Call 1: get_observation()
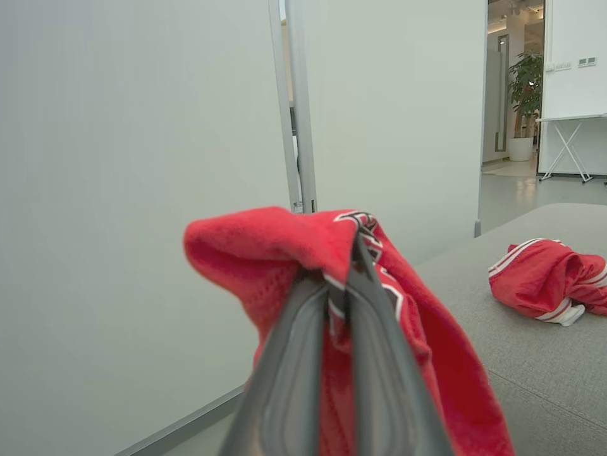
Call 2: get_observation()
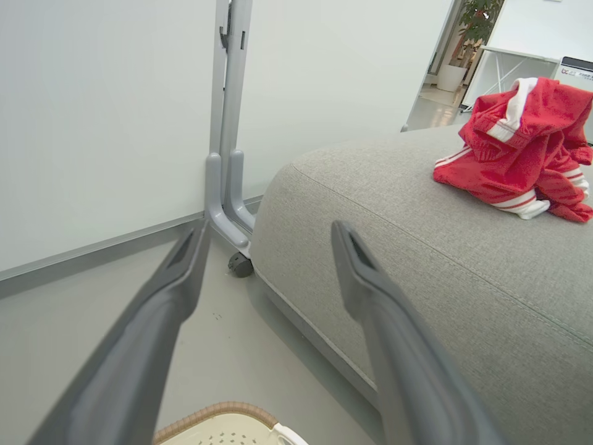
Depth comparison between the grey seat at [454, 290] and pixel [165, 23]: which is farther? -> Pixel [165, 23].
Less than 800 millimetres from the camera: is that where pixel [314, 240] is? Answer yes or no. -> Yes.
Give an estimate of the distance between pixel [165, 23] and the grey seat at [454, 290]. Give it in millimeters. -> 577 millimetres.
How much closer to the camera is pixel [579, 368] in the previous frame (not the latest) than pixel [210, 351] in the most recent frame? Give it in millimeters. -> 177 millimetres.
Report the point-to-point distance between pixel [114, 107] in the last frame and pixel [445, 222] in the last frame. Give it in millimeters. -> 535 millimetres.
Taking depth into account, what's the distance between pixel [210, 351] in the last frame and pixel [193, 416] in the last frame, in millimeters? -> 221 millimetres.
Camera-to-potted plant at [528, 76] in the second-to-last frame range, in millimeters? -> 3734 millimetres.
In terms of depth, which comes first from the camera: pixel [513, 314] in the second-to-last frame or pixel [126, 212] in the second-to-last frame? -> Pixel [513, 314] in the second-to-last frame.
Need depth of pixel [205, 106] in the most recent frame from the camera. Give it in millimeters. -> 609 millimetres.
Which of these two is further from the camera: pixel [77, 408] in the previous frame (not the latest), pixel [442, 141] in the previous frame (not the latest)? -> Pixel [442, 141] in the previous frame (not the latest).
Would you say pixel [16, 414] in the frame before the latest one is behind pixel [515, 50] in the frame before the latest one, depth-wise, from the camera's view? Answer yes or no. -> No.
